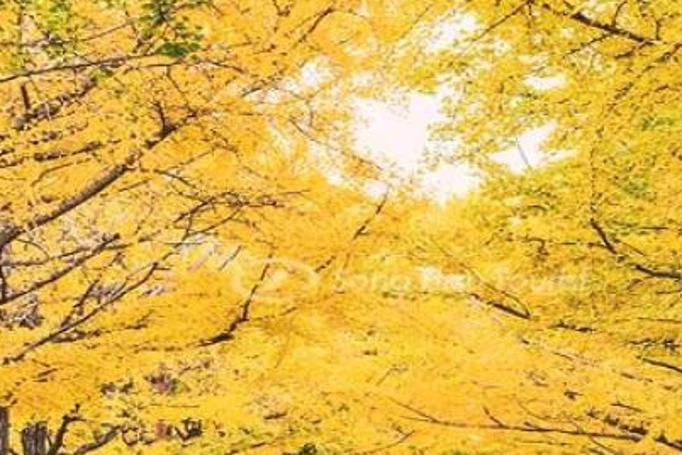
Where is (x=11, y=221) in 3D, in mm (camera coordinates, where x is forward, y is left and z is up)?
(14183, 2886, 49)

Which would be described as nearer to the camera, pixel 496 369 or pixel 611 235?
pixel 611 235

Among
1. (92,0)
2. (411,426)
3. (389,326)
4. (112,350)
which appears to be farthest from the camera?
(411,426)

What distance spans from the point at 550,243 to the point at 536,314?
77.5 inches

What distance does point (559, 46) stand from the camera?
1112cm

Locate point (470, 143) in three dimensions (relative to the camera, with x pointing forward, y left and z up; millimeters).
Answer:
(14941, -1210, 782)

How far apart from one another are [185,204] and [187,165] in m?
0.56

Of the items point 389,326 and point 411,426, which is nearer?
point 389,326

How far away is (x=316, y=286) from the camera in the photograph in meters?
15.7

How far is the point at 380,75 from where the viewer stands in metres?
13.7

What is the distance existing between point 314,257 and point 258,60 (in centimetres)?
367

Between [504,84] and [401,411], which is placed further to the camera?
[401,411]

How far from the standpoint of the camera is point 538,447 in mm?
31890

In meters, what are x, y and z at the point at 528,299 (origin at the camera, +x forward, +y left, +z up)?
(16.65, -1.96, -0.75)

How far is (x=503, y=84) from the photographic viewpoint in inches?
502

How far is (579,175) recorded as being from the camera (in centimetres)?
1375

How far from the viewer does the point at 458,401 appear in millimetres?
26641

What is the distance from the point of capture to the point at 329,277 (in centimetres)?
1580

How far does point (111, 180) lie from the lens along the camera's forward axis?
42.5 feet

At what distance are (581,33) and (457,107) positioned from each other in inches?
155

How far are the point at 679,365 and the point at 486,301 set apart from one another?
7.13ft

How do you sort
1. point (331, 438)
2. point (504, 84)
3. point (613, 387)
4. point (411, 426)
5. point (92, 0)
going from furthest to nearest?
point (331, 438)
point (411, 426)
point (613, 387)
point (504, 84)
point (92, 0)

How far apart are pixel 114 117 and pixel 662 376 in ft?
39.6
